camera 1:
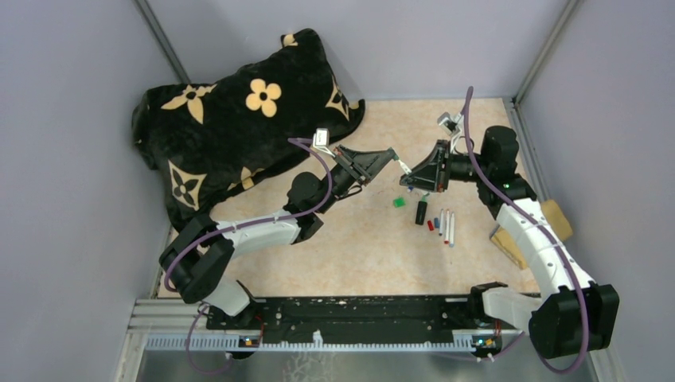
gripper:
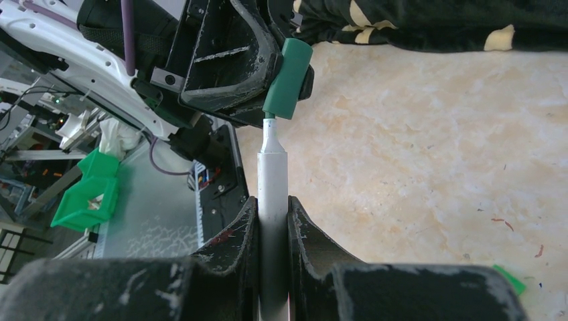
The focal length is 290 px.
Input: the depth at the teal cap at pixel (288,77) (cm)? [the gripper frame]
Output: 11.5
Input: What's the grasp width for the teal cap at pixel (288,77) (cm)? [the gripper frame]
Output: 1.0
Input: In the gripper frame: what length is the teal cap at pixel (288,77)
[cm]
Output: 3.1
